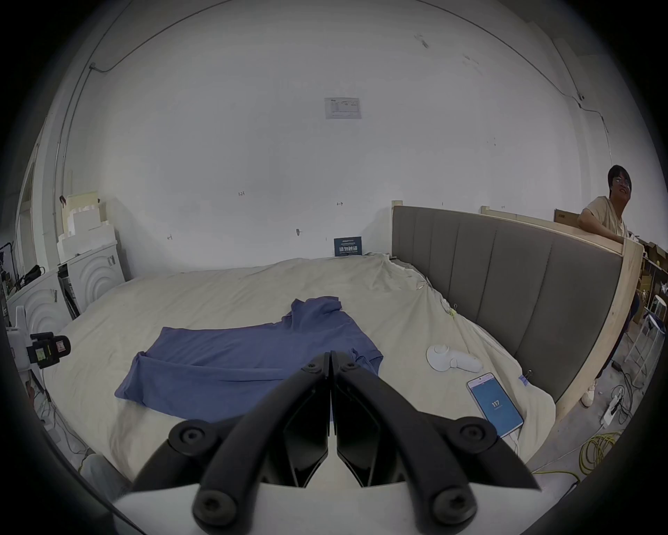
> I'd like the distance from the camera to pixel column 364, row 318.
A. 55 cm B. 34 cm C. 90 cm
A. 55 cm
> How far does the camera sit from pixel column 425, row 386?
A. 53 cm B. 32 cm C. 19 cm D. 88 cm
B. 32 cm
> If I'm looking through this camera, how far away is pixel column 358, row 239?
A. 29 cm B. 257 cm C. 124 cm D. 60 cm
C. 124 cm
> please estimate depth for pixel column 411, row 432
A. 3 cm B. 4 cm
B. 4 cm
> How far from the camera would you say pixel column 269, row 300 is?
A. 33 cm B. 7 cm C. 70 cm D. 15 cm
C. 70 cm
